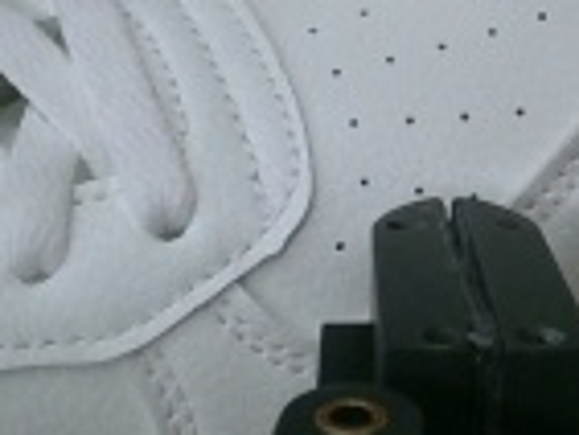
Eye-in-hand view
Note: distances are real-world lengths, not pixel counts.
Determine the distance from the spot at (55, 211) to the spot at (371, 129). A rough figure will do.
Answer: Roughly 2 inches.
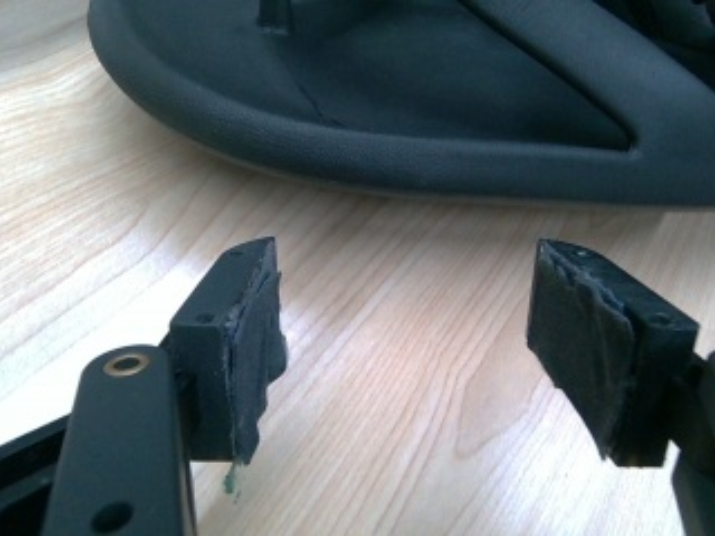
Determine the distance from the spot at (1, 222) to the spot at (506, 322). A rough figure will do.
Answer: Roughly 7 inches.
